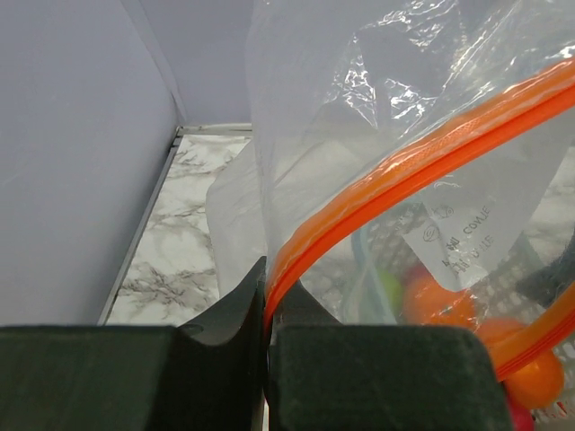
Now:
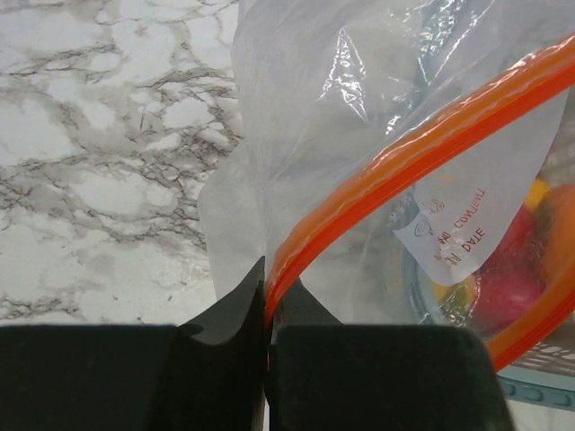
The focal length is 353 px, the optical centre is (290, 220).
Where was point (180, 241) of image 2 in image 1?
hidden
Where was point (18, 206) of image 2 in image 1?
[174, 302]
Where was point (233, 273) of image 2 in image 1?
hidden
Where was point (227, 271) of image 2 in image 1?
hidden
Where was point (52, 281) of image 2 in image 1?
hidden
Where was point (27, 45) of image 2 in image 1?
[187, 197]
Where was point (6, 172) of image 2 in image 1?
[168, 279]
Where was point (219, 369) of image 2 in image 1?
on the gripper
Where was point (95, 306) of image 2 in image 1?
hidden
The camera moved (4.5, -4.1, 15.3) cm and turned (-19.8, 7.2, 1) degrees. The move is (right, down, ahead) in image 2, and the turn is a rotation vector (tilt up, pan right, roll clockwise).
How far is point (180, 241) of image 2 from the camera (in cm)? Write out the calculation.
Same point in image 1: hidden, so can't triangulate
Depth by eye ≈ 37.1 cm
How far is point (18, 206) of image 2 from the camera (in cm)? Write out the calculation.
Same point in image 1: (174, 302)
Lens distortion: small
With the camera's turn undone = (174, 302) rotated by (19.8, -7.2, -1) degrees = (126, 182)
Shift in x = 126 - 18 = 108 px
Pixels from centre = 126 - 290 = -164 px
Depth = (focal length × move right - pixels from centre × move ahead) / shift = (353 × 4.5 - (-164) × 15.3) / 108 = (1588.5 - (-2509.2)) / 108 = 4097.7 / 108 = 37.9 cm
